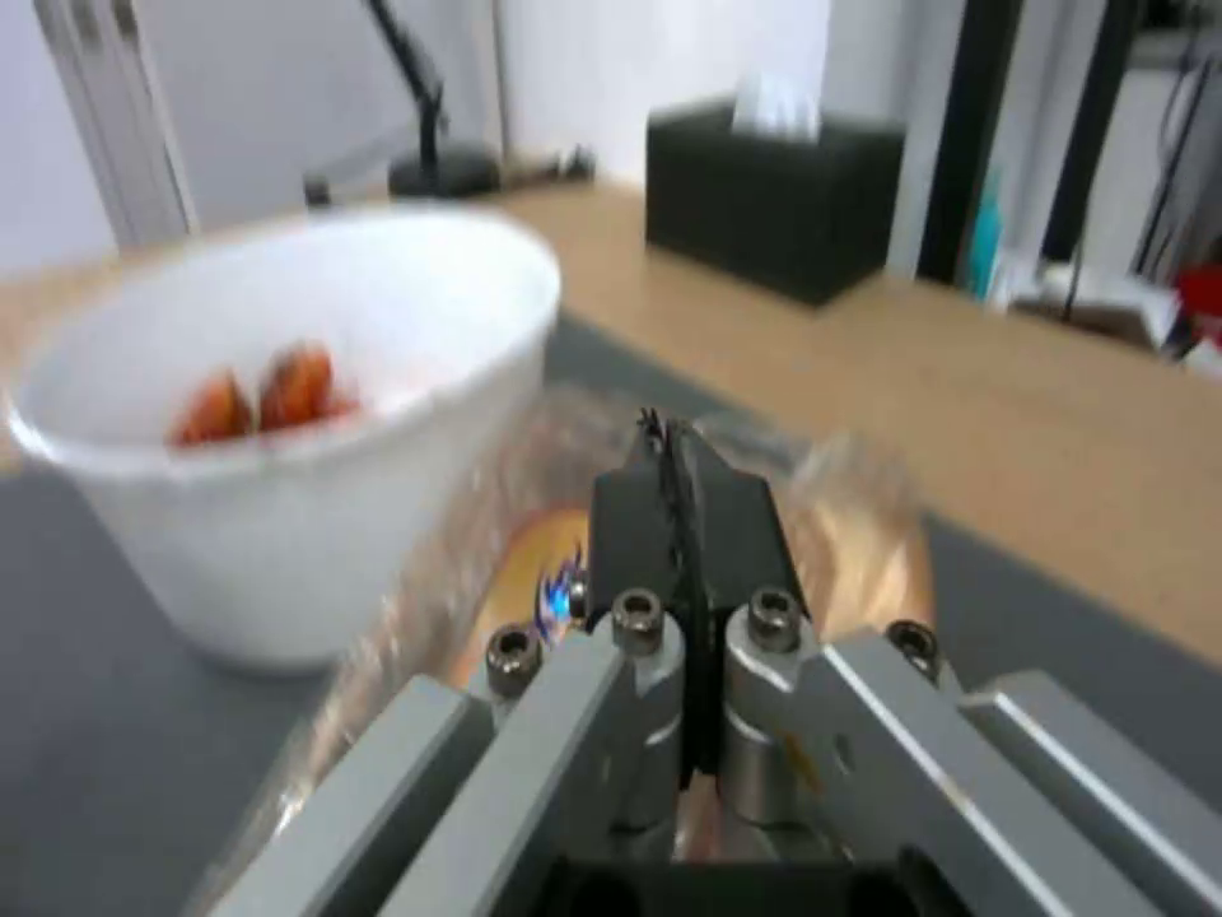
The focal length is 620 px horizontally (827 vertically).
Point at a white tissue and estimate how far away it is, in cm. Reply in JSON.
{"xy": [770, 106], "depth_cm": 56.7}
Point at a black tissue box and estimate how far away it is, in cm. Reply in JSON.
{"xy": [791, 214], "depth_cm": 52.5}
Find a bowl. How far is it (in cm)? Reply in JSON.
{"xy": [269, 543], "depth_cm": 22.5}
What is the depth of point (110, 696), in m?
0.266
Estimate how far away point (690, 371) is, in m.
0.458
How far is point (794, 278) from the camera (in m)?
0.539
